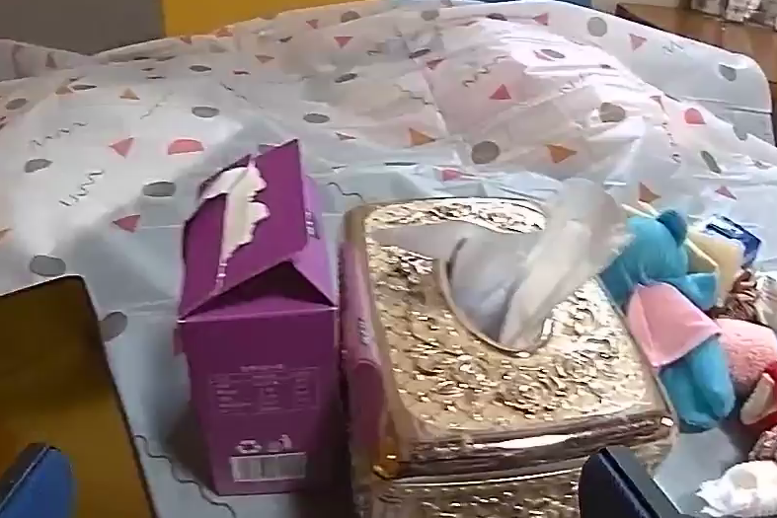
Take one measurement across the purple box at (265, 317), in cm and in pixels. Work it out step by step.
Actual size ≈ 5.8 cm
Edge pixels: (178, 322), (336, 313)
Size in the image = √((336 − 178)² + (322 − 313)²) = 158 px
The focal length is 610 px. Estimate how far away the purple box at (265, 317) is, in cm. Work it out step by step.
Depth = focal length × actual size / size in the image = 610 × 5.8 / 158 = 22.4 cm
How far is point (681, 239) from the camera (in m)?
0.34
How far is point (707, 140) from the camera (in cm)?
57.5
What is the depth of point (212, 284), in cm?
21.9
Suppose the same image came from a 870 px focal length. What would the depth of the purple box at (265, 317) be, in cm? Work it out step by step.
Depth = focal length × actual size / size in the image = 870 × 5.8 / 158 = 31.9 cm
